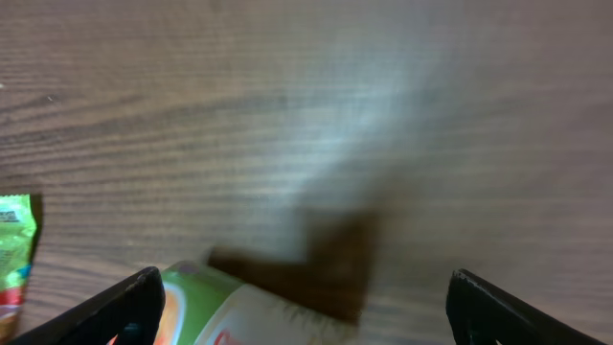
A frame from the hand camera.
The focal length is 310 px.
1. The green packet at pixel (x=17, y=224) sits on which side of the fingers, left or right?
left
2. Is the gripper going to be short of the green packet at pixel (x=17, y=224) even after moving 4.7 cm in the direction it points?
Yes
